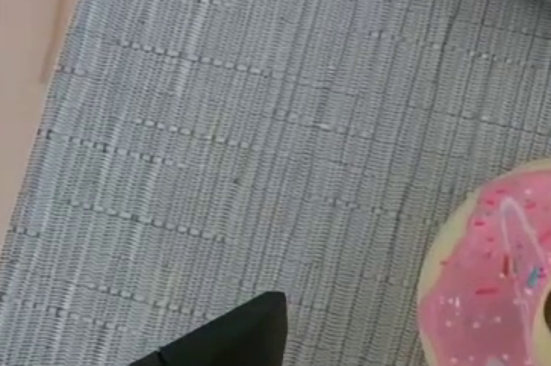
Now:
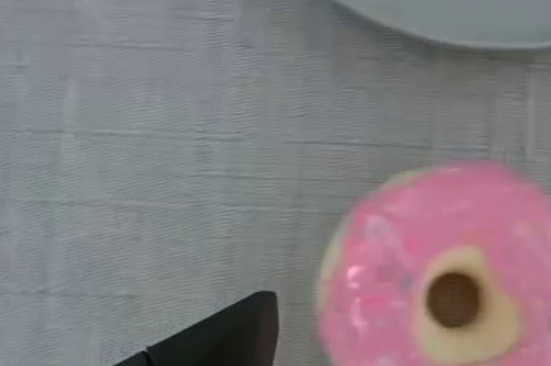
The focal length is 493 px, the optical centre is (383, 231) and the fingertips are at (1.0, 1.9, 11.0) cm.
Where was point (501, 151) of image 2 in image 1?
out of view
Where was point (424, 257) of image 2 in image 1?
out of view
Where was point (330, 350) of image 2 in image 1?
[429, 341]
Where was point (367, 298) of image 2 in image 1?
[485, 289]
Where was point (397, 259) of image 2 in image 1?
[525, 250]
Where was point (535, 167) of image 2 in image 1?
out of view
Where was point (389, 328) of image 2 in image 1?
[506, 327]
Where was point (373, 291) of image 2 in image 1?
[493, 281]
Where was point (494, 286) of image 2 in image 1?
out of view
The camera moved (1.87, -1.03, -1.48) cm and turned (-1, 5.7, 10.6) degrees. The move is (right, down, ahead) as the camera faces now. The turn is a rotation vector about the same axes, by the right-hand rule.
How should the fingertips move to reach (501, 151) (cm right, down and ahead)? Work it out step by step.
Match in image 1: out of view, so can't triangulate
Depth ≈ 16.5 cm
Right of the camera = (x - centre x) · depth / focal length = (501 - 383) · 16.5 / 493 = 3.9 cm
Down from the camera = (y - centre y) · depth / focal length = (151 - 231) · 16.5 / 493 = -2.7 cm
From the fingertips = (right, down, depth) - fingertips = (3.9, -2.7, 16.5) - (1.0, 1.9, 11.0) = (2.9, -4.6, 5.5) cm
Would the fingertips close on that exact spot? no
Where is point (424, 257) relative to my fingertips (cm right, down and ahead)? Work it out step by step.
Match in image 1: out of view, so can't triangulate
Depth ≈ 13.6 cm
Right of the camera = (x - centre x) · depth / focal length = (424 - 383) · 13.6 / 493 = 1.1 cm
Down from the camera = (y - centre y) · depth / focal length = (257 - 231) · 13.6 / 493 = 0.7 cm
From the fingertips = (right, down, depth) - fingertips = (1.1, 0.7, 13.6) - (1.0, 1.9, 11.0) = (0.1, -1.2, 2.6) cm
Would the fingertips close on that exact spot? no
